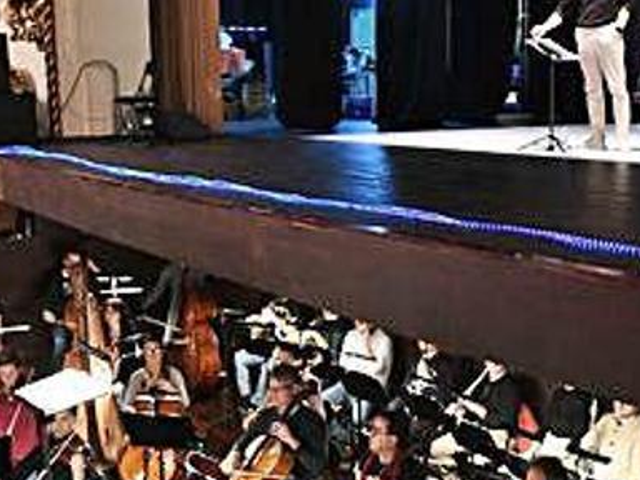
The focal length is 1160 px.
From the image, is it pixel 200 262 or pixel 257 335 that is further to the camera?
pixel 257 335

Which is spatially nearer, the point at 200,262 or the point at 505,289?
the point at 505,289

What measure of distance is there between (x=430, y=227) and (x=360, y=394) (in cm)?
252

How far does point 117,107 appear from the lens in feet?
29.6

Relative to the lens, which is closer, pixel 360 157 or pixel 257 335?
pixel 360 157

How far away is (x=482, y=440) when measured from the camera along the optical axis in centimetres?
481

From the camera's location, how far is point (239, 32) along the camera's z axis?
41.5 feet

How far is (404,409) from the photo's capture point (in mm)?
5732

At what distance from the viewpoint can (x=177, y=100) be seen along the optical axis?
9.64 metres

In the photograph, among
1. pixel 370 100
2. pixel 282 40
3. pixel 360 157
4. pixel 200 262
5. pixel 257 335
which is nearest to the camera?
pixel 200 262

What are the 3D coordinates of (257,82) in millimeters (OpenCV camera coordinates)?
(-695, -1773, 13137)

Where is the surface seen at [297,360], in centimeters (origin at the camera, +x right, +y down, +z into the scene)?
(-13, 70, 670)

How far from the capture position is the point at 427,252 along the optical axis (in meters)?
3.20

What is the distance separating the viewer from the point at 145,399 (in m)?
7.10

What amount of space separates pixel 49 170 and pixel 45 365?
3.37m

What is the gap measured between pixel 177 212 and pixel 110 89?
463cm

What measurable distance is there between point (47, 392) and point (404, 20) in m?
7.81

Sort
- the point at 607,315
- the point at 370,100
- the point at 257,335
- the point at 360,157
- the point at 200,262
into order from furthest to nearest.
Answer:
the point at 370,100 → the point at 257,335 → the point at 360,157 → the point at 200,262 → the point at 607,315

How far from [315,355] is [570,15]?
2719mm

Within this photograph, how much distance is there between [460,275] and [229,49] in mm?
9889

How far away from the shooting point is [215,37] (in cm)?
953

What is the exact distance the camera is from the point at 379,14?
12281mm

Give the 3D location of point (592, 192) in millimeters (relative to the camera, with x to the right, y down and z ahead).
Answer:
(1058, -185, 4418)
